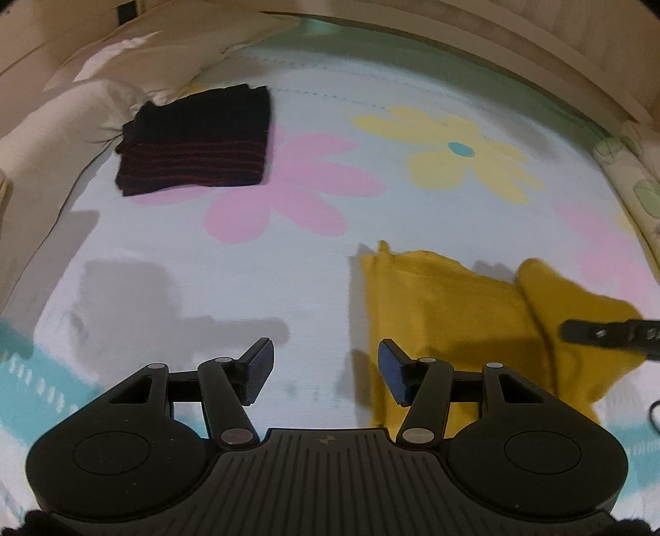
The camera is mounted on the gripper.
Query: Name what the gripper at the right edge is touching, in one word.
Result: Cloth
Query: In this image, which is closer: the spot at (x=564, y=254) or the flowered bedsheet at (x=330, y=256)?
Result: the flowered bedsheet at (x=330, y=256)
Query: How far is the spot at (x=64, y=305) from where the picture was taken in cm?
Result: 22.8 cm
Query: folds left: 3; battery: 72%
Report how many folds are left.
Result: 3 folds
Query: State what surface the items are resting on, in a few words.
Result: a bed with a flowered sheet
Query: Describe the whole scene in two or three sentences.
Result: A yellow cloth with one part folded or bunched up lies on a white bedsheet printed with large pink and yellow flowers. A folded black cloth with thin reddish stripes lies further back, near some pale pillows. Black gripper parts fill the bottom of the view, and another dark gripper reaches in from the right.
